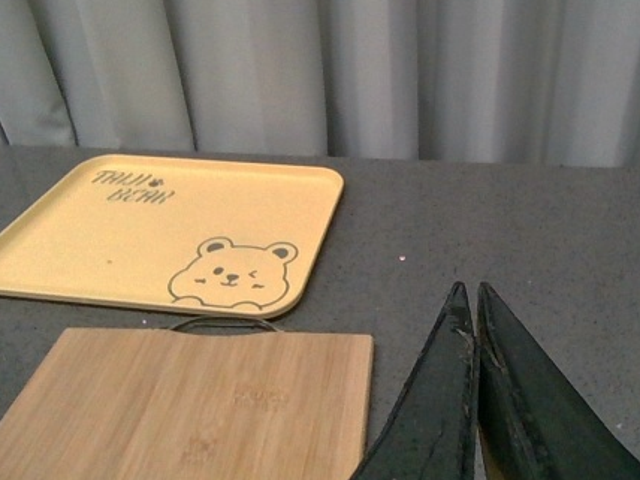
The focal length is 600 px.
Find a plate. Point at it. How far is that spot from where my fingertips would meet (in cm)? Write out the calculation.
Where the fingertips would meet: at (452, 298), depth ≈ 10.0 cm
Plate: at (147, 232), depth ≈ 57.7 cm
Ahead = object depth − fingertip depth = 57.7 − 10.0 = 47.7 cm
Right of the fingertips ≈ -25.9 cm
Down from the fingertips ≈ 4.4 cm
Total distance = √(ahead² + right² + down²) = √(47.7² + (-25.9)² + 4.4²) = 54.5 cm
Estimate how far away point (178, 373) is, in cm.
41.5
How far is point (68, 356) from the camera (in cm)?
43.1
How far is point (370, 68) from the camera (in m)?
0.67
